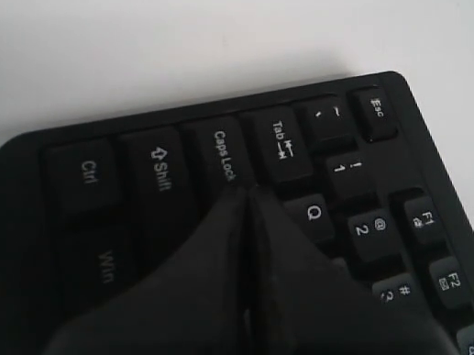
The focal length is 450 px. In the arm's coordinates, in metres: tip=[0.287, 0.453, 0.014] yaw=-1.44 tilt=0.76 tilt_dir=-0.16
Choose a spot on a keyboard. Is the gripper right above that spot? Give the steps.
Keyboard: at (91, 203)
Spot straight below the gripper: (222, 250)
Offset right in the image: about -0.041 m
Offset up in the image: about 0.009 m
Image right, in the arm's axes = (cos(yaw), sin(yaw)) = (cos(-1.44), sin(-1.44)) = (0.130, -0.991)
Image up, in the arm's axes = (-sin(yaw), cos(yaw)) = (0.991, 0.130)
Move = offset right * image right + offset up * image up = -0.041 * (0.130, -0.991) + 0.009 * (0.991, 0.130) = (0.004, 0.042) m
Target = tip + move = (0.287, 0.453) + (0.004, 0.042) = (0.291, 0.495) m
Length of the move = sqrt(0.004^2 + 0.042^2) = 0.042 m
Lined up (within 0.02 m)? 0.042 >= 0.02, so no
